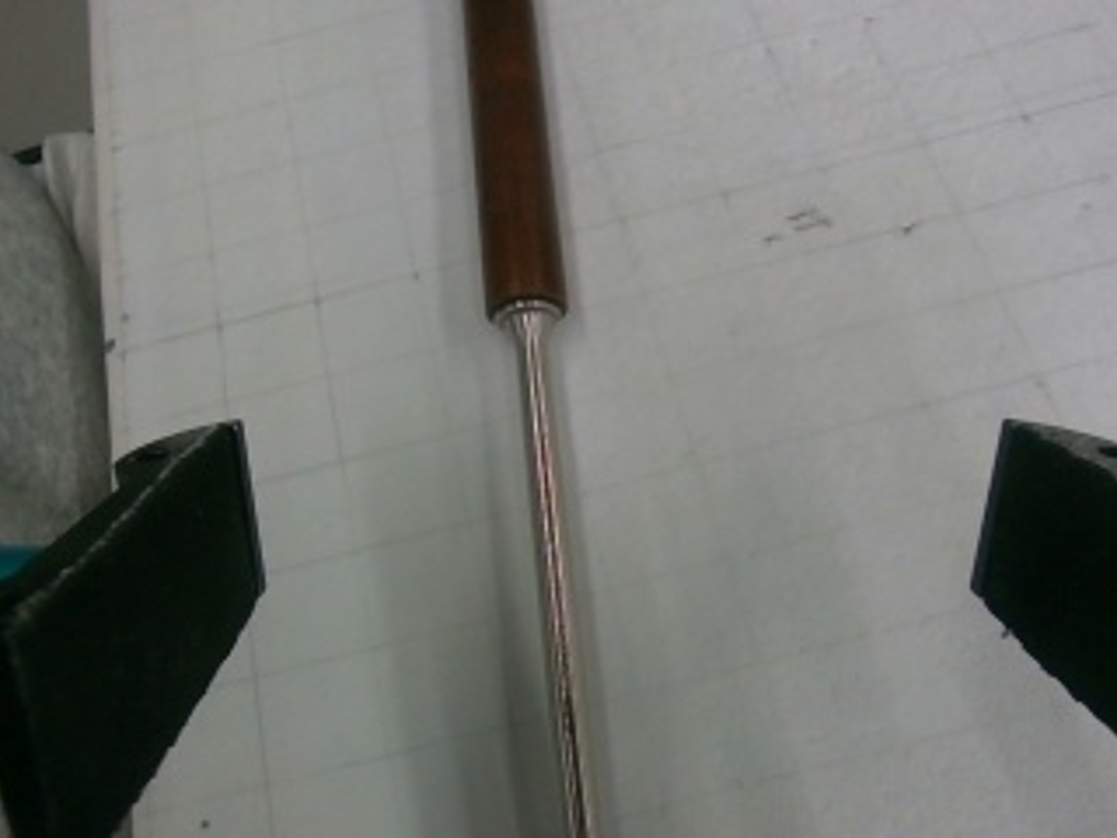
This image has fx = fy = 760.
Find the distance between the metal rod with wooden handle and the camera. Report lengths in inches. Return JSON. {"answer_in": 6.2}
